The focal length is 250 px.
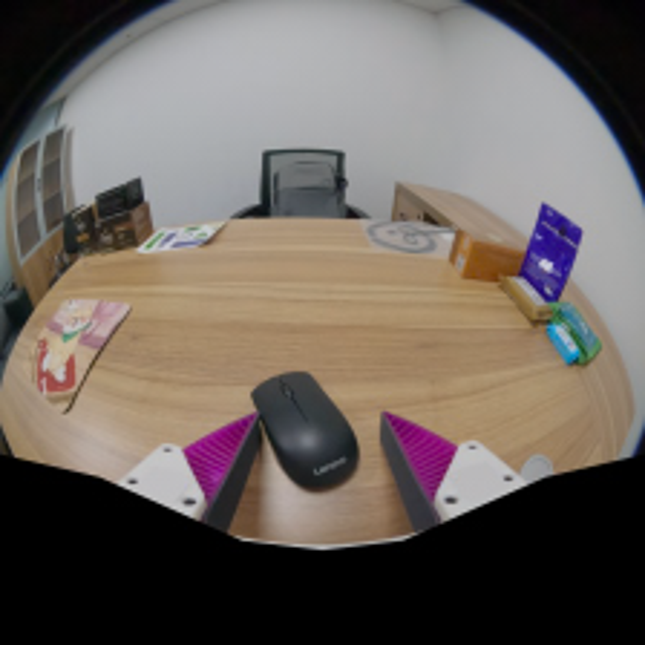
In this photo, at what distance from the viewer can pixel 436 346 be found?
27.3 centimetres

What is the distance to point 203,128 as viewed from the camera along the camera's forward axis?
1129 mm

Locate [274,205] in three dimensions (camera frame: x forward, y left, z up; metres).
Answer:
(1.045, 0.217, 0.523)

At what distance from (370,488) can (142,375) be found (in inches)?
9.74

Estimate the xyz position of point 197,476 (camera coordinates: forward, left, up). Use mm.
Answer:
(80, 53, -65)

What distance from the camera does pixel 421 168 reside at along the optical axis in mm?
1367

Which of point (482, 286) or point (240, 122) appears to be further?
point (240, 122)

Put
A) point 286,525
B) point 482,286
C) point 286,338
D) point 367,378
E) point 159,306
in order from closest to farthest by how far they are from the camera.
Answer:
point 286,525, point 367,378, point 286,338, point 159,306, point 482,286

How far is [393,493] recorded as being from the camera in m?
0.154

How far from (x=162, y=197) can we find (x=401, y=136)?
173.3 centimetres

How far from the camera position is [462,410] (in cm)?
20.9

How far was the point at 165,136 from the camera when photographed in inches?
43.47

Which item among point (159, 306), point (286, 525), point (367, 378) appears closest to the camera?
point (286, 525)

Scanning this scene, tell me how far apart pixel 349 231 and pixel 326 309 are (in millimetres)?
272

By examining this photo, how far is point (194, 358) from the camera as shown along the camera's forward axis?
0.242 meters

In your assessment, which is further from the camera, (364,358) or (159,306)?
(159,306)

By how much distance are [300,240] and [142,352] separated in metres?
0.344

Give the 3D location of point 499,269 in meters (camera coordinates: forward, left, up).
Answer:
(0.387, -0.338, 0.100)

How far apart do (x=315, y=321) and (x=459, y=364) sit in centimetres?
17.6

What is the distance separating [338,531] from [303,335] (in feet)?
0.659

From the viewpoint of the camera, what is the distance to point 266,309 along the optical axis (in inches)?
12.12

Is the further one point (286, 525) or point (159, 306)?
point (159, 306)

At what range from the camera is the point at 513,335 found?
0.293m
